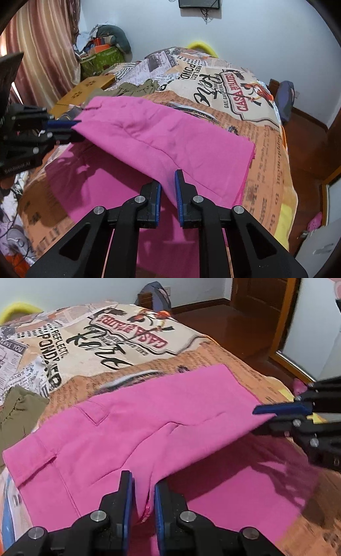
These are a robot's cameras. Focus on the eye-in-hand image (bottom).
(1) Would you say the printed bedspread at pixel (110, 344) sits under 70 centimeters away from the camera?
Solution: Yes
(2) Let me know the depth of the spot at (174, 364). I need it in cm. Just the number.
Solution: 38.3
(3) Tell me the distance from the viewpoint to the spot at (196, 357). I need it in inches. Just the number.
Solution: 16.0
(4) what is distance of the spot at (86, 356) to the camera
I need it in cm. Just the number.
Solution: 38.1
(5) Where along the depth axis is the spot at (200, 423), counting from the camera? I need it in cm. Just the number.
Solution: 20.4
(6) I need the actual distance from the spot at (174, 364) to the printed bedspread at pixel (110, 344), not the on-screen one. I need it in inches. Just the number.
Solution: 7.3
